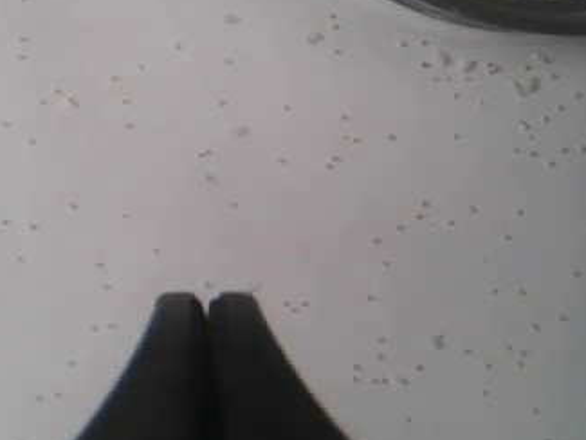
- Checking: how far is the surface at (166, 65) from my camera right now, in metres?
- 0.283 m
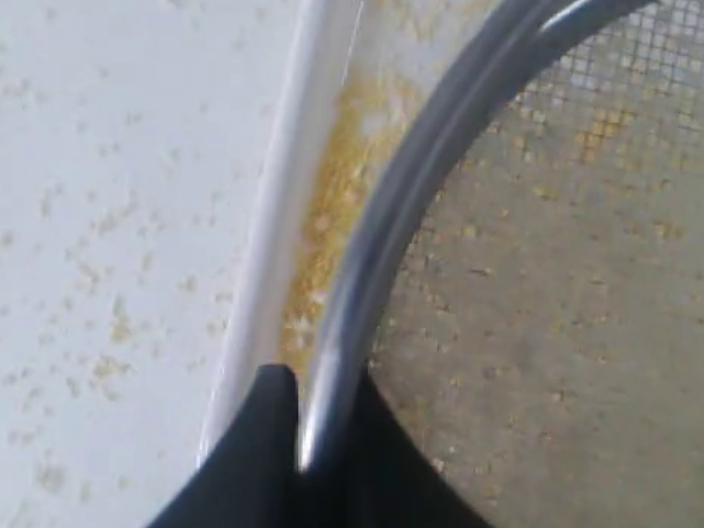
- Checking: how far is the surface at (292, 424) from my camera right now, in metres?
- 0.097 m
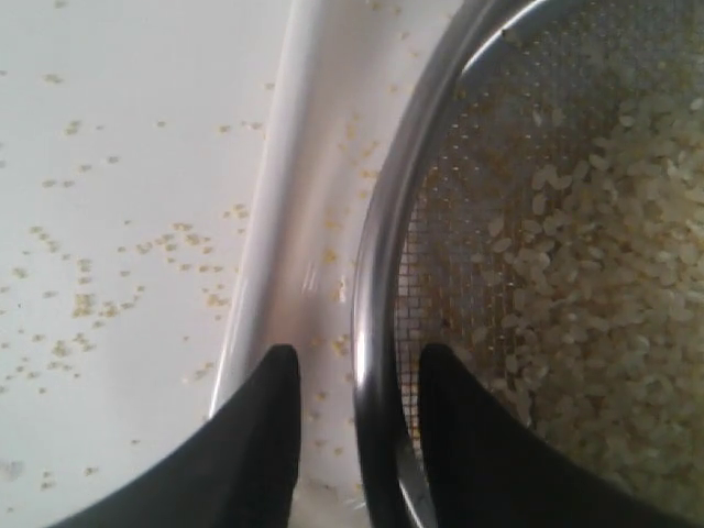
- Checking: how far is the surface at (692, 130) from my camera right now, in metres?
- 0.133 m
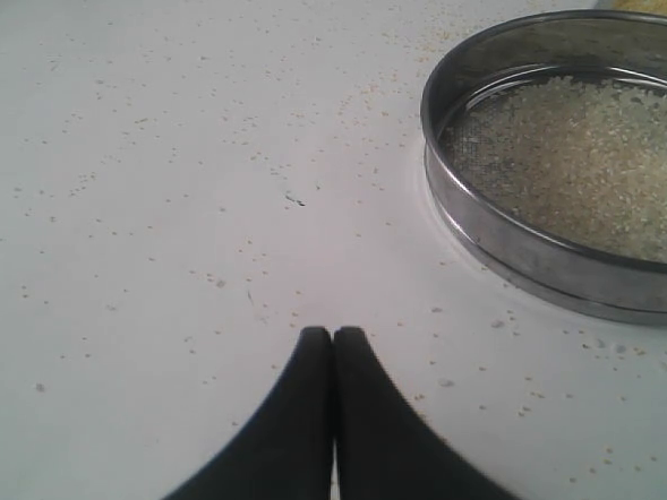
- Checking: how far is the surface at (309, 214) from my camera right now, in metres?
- 0.313 m
